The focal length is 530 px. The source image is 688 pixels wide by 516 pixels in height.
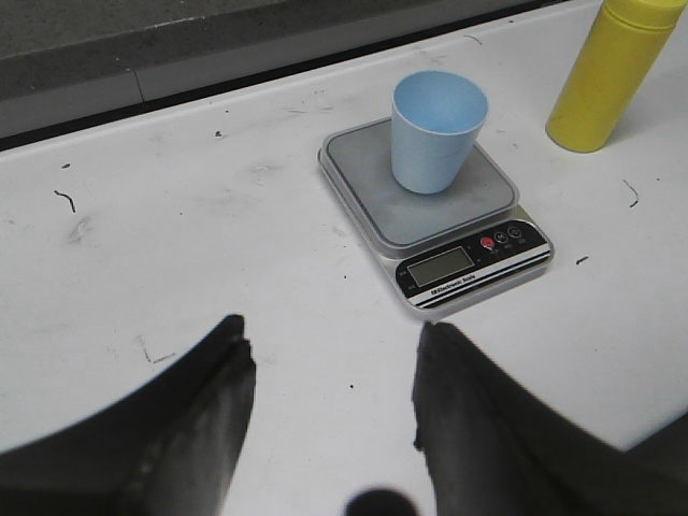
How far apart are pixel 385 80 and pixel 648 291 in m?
0.35

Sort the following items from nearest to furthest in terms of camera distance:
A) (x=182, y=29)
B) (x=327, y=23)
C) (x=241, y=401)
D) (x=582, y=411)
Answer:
(x=241, y=401)
(x=582, y=411)
(x=182, y=29)
(x=327, y=23)

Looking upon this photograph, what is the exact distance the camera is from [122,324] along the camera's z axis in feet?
1.36

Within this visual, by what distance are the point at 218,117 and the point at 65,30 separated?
15.7 centimetres

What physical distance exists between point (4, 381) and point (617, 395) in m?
0.45

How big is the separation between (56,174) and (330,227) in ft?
0.87

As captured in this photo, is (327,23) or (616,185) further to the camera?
(327,23)

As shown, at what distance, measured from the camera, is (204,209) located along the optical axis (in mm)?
488

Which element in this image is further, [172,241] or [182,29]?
[182,29]

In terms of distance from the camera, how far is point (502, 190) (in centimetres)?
47.1

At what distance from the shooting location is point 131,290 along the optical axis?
0.43m

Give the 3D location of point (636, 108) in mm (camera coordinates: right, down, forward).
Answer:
(334, -144, 608)

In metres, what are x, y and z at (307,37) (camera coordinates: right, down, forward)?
(-0.041, -0.221, 0.594)

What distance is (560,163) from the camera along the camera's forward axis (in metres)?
0.55

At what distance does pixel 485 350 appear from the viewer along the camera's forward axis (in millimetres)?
416

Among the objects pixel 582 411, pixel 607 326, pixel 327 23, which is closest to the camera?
pixel 582 411

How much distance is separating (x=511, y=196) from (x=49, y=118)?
1.481 ft

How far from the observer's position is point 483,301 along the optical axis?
44.2 centimetres

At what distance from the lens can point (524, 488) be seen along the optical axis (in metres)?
0.07

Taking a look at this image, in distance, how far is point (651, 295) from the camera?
45.5 centimetres

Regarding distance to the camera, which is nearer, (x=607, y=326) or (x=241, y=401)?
(x=241, y=401)

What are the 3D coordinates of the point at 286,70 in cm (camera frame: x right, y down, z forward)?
(-6.8, -19.1, 61.6)

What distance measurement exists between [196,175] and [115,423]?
0.46m
